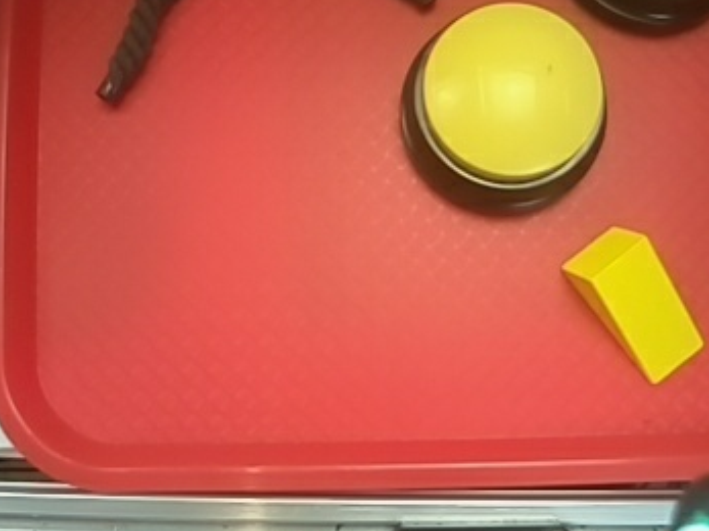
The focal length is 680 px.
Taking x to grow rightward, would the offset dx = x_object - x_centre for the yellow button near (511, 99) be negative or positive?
Positive
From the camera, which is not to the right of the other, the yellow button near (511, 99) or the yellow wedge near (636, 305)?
The yellow button
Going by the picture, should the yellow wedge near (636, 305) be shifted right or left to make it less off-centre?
Left
